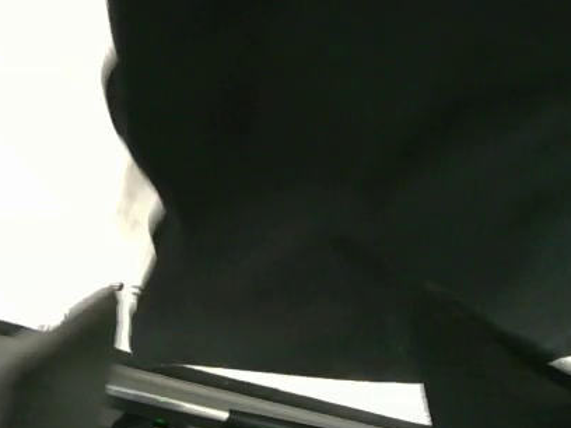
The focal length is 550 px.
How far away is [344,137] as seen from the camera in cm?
20.2

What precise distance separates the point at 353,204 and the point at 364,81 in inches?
2.06

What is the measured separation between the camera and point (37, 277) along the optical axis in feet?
1.069

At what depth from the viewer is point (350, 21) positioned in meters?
0.176

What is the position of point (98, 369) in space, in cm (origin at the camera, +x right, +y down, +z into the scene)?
(-4.5, 3.8, 13.0)

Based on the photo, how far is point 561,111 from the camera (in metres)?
0.199

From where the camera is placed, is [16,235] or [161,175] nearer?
[161,175]

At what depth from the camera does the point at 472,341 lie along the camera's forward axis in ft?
0.364

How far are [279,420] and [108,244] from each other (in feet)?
0.680

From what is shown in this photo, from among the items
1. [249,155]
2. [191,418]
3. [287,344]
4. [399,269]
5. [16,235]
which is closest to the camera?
[249,155]

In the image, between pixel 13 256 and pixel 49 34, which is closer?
pixel 49 34

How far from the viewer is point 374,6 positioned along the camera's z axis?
17.3cm

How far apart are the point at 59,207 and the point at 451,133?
0.648 ft

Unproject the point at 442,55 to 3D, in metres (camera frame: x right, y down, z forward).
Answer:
(0.052, -0.053, 0.185)

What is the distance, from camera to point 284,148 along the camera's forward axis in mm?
205

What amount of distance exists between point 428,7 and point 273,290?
0.134m

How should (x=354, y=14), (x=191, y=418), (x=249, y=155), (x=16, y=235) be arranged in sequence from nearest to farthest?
(x=354, y=14)
(x=249, y=155)
(x=16, y=235)
(x=191, y=418)

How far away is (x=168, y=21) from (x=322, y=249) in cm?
11.1

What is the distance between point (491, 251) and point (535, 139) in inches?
2.15

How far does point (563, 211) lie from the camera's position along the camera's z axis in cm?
22.7

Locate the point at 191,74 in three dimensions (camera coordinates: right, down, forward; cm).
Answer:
(-3.2, -4.7, 18.7)

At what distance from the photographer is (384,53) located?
183mm

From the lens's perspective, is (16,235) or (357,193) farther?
(16,235)
